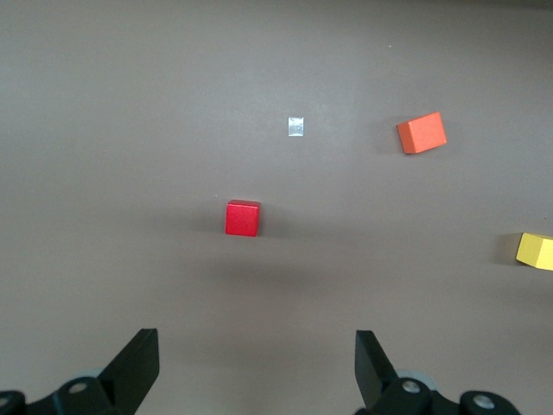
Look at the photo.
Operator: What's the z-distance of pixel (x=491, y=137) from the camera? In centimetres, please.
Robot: Roughly 54.6 centimetres from the viewpoint.
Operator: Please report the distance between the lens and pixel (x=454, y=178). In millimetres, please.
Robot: 557 millimetres, roughly.
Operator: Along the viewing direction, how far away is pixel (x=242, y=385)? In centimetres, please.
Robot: It's roughly 61.5 centimetres from the lens.
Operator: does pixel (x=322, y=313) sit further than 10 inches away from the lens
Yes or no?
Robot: yes
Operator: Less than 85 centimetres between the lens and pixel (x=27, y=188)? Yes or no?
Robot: yes
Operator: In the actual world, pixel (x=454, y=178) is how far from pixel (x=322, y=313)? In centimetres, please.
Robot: Roughly 32.1 centimetres in a straight line.
